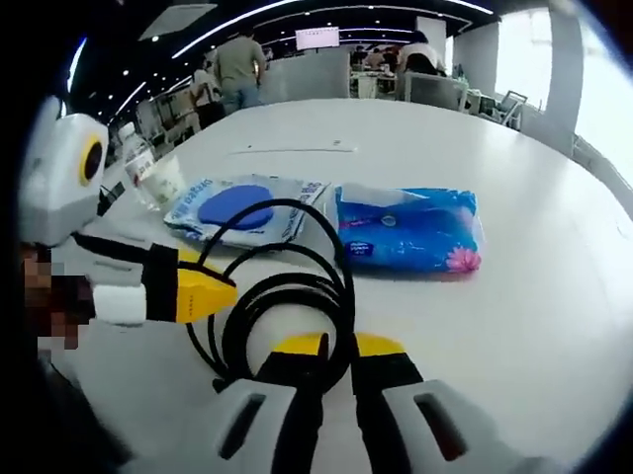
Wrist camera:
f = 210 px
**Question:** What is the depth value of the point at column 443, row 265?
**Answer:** 0.161m

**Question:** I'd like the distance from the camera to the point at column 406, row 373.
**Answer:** 0.067m

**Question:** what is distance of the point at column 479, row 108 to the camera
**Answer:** 1.841m

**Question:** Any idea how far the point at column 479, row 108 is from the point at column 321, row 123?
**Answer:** 2.762m

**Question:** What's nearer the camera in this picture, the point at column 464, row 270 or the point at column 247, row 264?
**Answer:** the point at column 464, row 270

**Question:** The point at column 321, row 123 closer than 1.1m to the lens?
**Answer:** yes

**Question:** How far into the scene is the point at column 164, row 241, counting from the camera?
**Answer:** 0.228m

